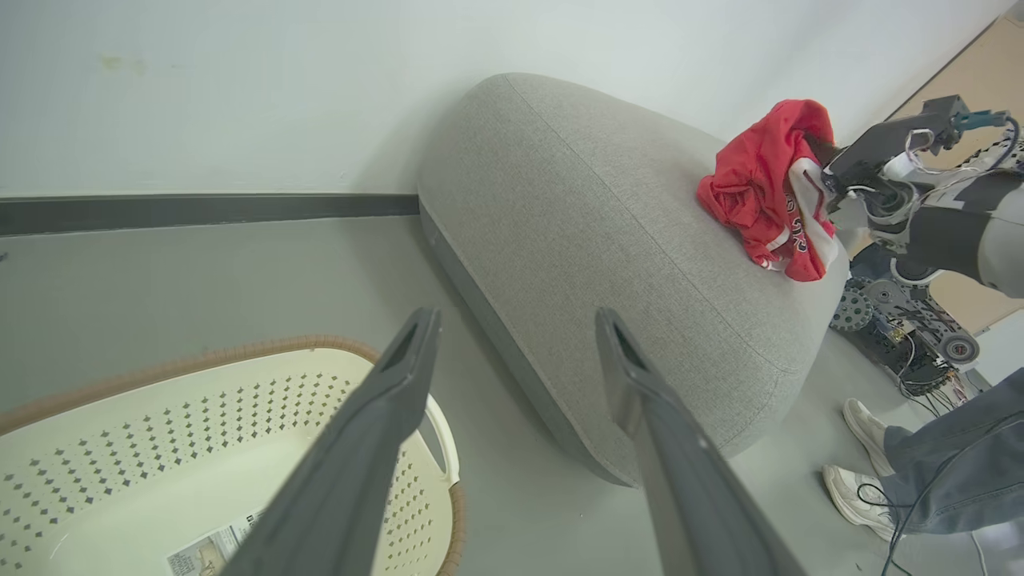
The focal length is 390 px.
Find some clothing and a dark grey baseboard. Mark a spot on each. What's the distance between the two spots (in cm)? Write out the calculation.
Clothing: pixel (762, 193), depth ≈ 41.2 cm
Dark grey baseboard: pixel (112, 210), depth ≈ 42.1 cm
Gap across the image ≈ 73.7 cm
Depth gap = 42.1 - 41.2 = 0.9 cm
Distance = sqrt(gap across the image^2 + depth gap^2) = sqrt(73.7^2 + 0.9^2) = 73.7 cm
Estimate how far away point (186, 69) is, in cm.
36.1
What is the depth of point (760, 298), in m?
0.40
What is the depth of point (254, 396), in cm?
33.6
